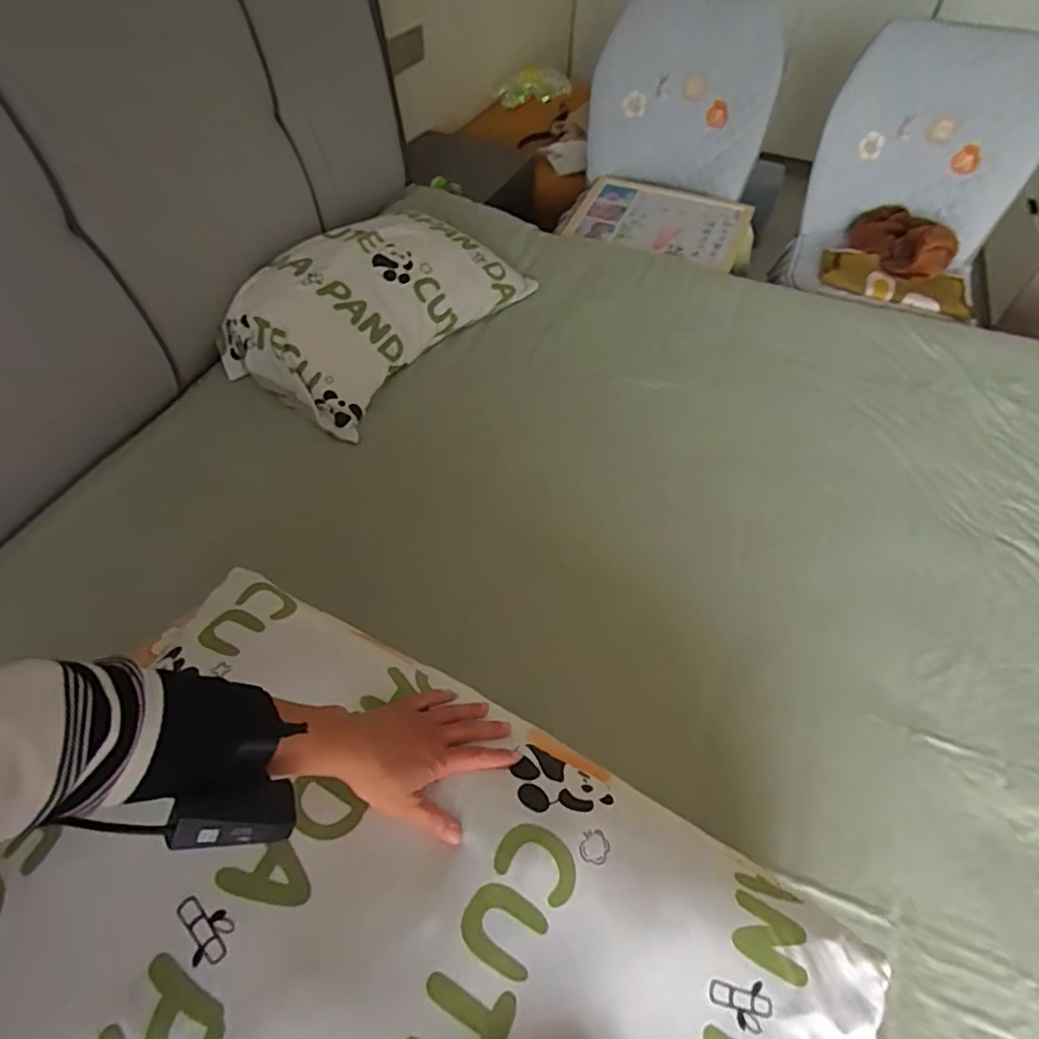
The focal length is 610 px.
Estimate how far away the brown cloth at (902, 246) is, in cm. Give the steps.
Opposite edges: (851, 221), (950, 263)
Real span: about 26.7 cm
Span in the image = sqrt((950 - 851)^2 + (263 - 221)^2) = 108 px
Depth = focal length * real span / span in the image = 610 * 26.7 / 108 = 150.8 cm
